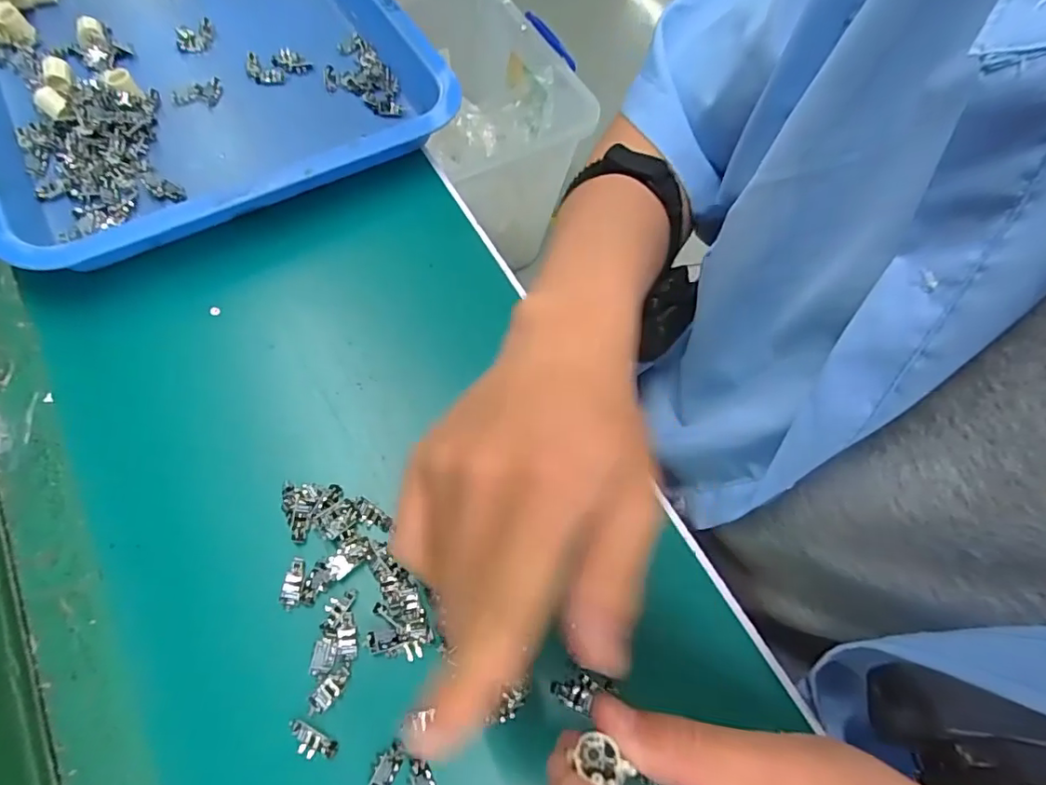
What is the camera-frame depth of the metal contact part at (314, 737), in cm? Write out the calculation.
Opposite edges: (290, 724), (336, 755)
Actual size across the view ≈ 2.7 cm
Size in the image = √((336 - 290)² + (755 - 724)²) = 55 px
Focal length ≈ 540 px
Distance = focal length × actual size / size in the image = 540 × 2.7 / 55 = 26.5 cm
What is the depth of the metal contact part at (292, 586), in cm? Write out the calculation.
Opposite edges: (300, 557), (287, 609)
Actual size across the view ≈ 2.9 cm
Size in the image = √((300 - 287)² + (609 - 557)²) = 54 px
Distance = focal length × actual size / size in the image = 540 × 2.9 / 54 = 29.0 cm
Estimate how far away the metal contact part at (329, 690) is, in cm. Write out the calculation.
Opposite edges: (342, 664), (315, 716)
Actual size across the view ≈ 3.0 cm
Size in the image = √((342 - 315)² + (716 - 664)²) = 59 px
Distance = focal length × actual size / size in the image = 540 × 3.0 / 59 = 27.5 cm
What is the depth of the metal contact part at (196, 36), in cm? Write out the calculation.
Opposite edges: (175, 35), (214, 35)
Actual size across the view ≈ 3.3 cm
Size in the image = 214 - 175 = 39 px
Distance = focal length × actual size / size in the image = 540 × 3.3 / 39 = 45.7 cm
